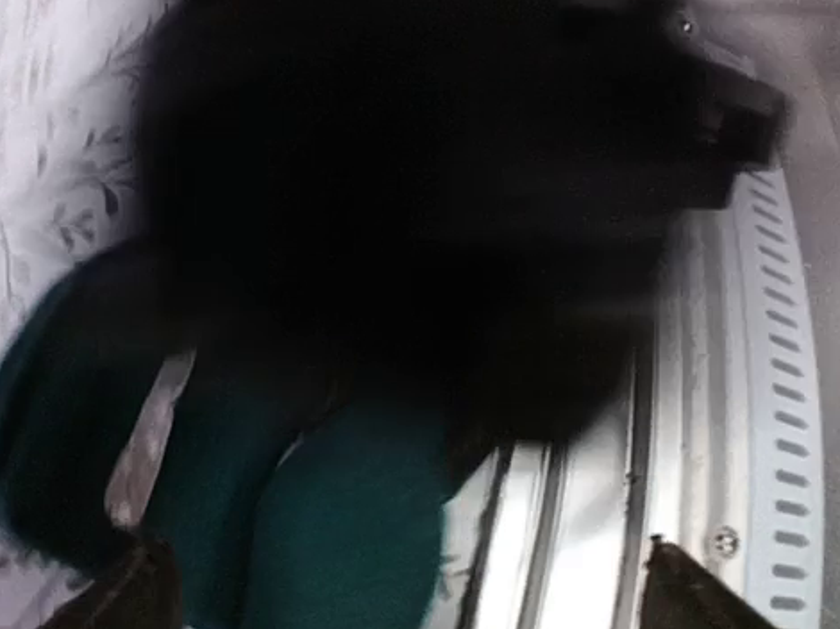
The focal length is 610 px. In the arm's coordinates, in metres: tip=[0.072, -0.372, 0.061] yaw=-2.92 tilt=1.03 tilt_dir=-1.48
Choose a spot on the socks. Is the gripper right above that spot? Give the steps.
Socks: at (324, 553)
Spot straight below the gripper: (396, 585)
Error right in the image ≈ -0.013 m
Error up in the image ≈ 0.005 m
Image right, in the arm's axes = (cos(yaw), sin(yaw)) = (cos(-2.92), sin(-2.92)) = (-0.976, -0.220)
Image up, in the arm's axes = (-sin(yaw), cos(yaw)) = (0.220, -0.976)
Move = error right × image right + error up × image up = -0.013 × (-0.976, -0.220) + 0.005 × (0.220, -0.976) = (0.014, -0.002) m
New position = tip + move = (0.072, -0.372) + (0.014, -0.002) = (0.086, -0.374) m
Distance to move = √(0.014² + (-0.002)²) = 0.014 m
Lined up (within 0.02 m)? 0.014 < 0.02, so yes
